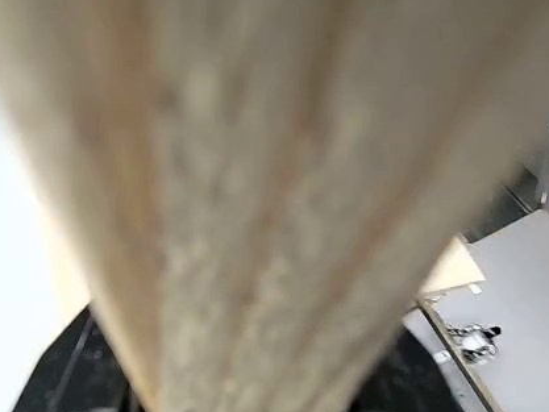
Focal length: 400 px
What is the distance between the spot at pixel (267, 379) and the spot at pixel (357, 94), measured point to point? Give it in mm. Just the number.
=> 38
What depth would a depth sensor at the camera report for the spot at pixel (25, 253)? Give it in mm. Just the number.
=> 247
how far is it the spot at pixel (25, 253) to the spot at pixel (0, 190)
Give it in mm. Just the number.
=> 50
The spot at pixel (267, 379) — depth? Give it in mm. Just the number.
=> 53
